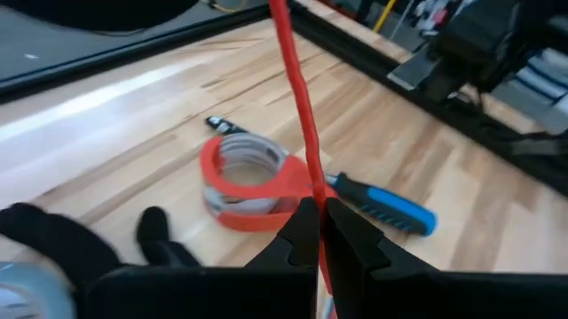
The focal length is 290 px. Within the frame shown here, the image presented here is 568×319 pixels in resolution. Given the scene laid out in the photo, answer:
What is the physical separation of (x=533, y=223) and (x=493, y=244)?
0.09 meters

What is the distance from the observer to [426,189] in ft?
1.26

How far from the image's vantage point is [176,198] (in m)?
0.30

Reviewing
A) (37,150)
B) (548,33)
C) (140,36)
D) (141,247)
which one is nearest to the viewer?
(141,247)

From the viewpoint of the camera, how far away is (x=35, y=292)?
0.533 feet

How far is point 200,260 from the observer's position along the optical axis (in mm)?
263

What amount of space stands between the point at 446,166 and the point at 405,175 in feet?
0.27

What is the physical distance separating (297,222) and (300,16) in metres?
0.62

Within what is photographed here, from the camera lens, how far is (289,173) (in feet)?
0.90

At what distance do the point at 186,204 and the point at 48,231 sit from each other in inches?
4.88

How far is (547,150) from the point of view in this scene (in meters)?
0.42

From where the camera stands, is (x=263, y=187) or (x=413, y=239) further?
(x=413, y=239)

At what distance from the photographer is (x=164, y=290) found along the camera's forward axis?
34 mm

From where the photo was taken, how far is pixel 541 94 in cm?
243.8

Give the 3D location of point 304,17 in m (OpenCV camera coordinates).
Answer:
(0.038, -0.308, 0.606)

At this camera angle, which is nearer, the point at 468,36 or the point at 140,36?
the point at 468,36

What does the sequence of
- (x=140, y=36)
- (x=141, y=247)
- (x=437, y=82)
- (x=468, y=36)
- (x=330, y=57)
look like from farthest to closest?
(x=330, y=57), (x=437, y=82), (x=140, y=36), (x=468, y=36), (x=141, y=247)

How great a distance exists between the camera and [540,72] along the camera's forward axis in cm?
243.9

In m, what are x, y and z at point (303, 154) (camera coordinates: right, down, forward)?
(0.021, -0.010, 0.376)

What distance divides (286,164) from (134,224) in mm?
156

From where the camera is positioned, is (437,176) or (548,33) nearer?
(437,176)

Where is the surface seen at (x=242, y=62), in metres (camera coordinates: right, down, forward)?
(-0.074, -0.168, 0.480)

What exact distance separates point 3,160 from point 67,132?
2.36 inches
